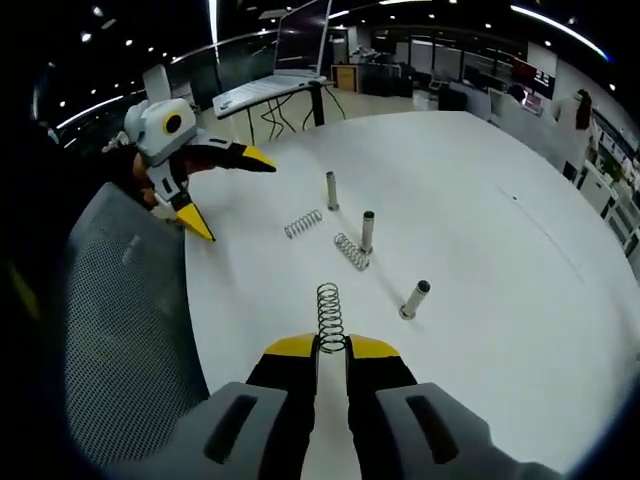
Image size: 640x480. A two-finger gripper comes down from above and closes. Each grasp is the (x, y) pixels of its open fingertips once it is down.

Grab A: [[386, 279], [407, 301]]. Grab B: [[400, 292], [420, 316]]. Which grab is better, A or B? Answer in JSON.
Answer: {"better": "B", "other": "finger_hits_object"}

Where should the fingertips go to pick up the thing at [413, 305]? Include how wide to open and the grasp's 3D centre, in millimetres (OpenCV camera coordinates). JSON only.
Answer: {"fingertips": [[409, 284], [418, 320]], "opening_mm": 36, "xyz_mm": [78, 53, 177]}

